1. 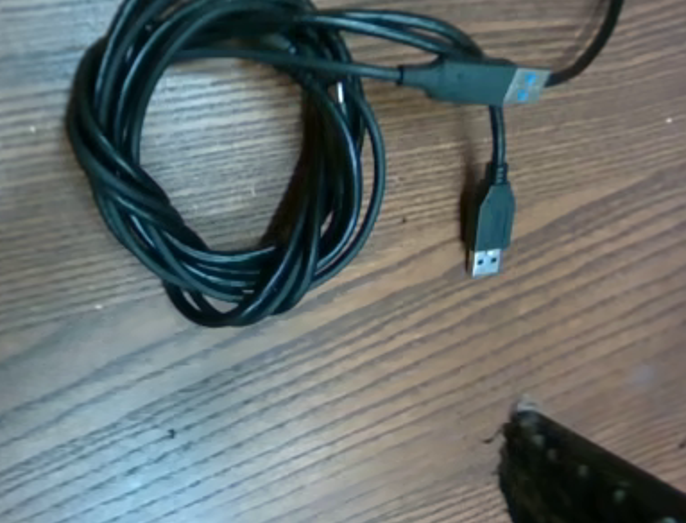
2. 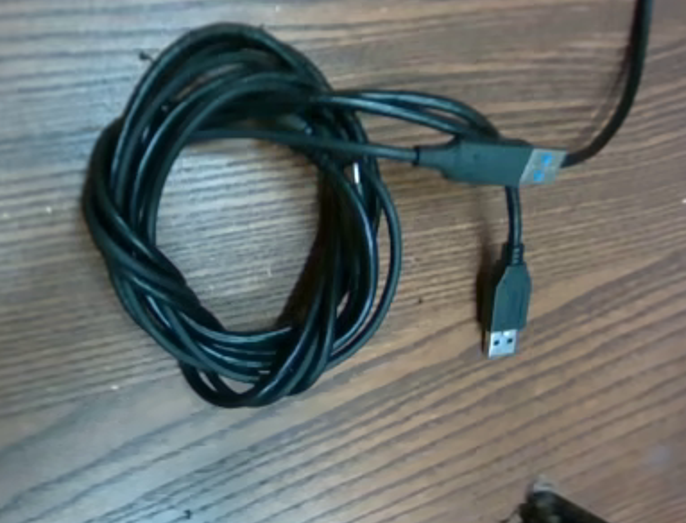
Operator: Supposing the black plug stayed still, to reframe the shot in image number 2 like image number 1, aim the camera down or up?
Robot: Down
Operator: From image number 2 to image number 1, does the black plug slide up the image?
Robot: Yes
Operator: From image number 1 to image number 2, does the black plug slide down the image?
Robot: Yes
